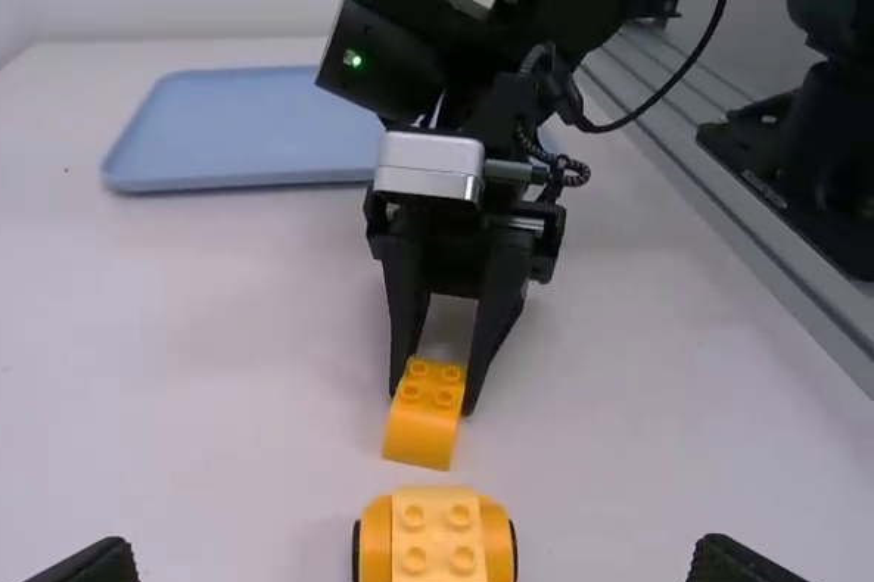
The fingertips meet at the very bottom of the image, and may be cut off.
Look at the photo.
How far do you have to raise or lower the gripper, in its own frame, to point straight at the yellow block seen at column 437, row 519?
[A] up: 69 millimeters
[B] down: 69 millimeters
[B]
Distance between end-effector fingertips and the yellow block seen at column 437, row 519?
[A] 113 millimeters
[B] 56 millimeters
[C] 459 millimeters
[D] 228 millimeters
[A]
